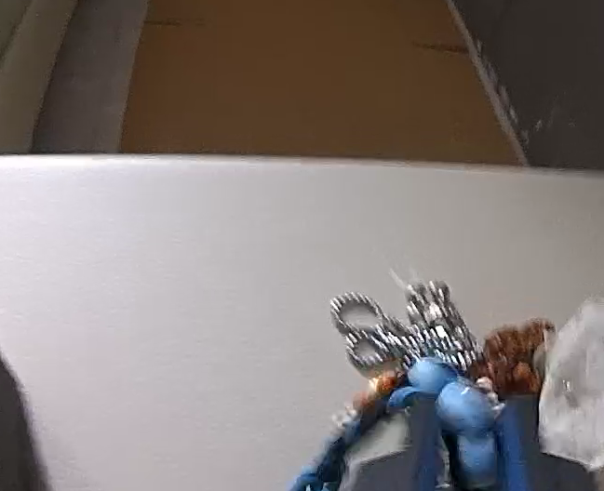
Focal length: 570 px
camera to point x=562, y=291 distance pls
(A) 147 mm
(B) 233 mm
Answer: (B)
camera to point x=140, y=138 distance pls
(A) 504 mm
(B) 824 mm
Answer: (B)
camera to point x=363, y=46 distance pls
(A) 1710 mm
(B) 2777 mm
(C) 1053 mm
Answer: (C)
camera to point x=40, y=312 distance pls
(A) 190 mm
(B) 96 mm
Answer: (A)
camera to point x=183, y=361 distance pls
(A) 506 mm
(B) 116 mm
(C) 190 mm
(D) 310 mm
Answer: (C)
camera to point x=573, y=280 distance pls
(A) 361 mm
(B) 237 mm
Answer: (B)
